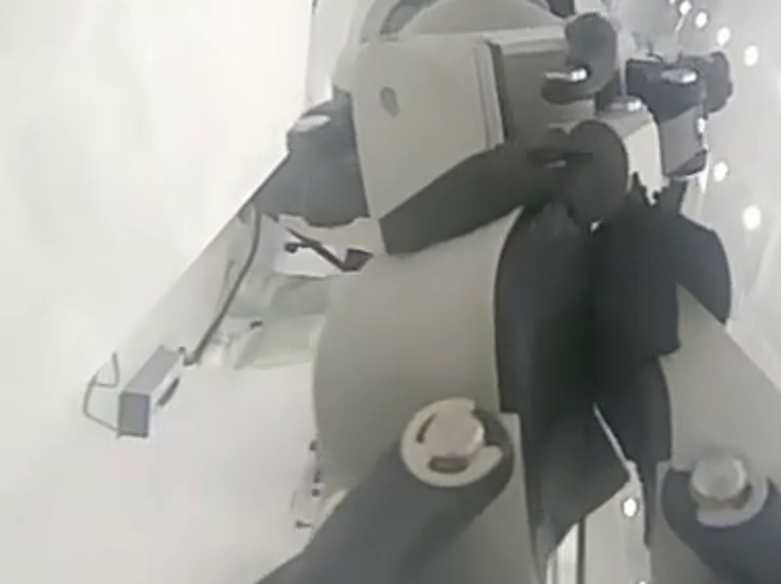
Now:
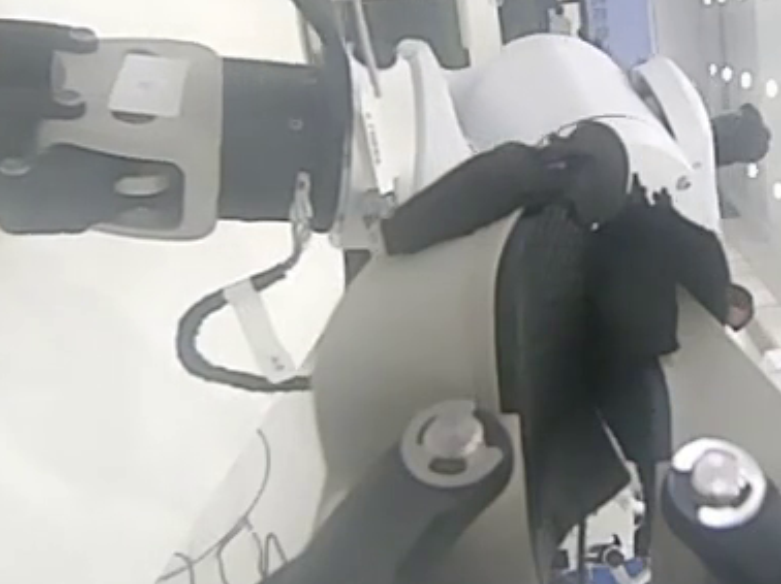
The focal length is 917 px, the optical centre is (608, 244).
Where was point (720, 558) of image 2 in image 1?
on the gripper
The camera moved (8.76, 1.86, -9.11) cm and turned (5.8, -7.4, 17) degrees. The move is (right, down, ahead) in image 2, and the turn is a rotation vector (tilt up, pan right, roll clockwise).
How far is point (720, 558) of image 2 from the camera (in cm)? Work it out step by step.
In image 1: it moves with the camera, so can't triangulate
Estimated depth ~ 8.7 cm
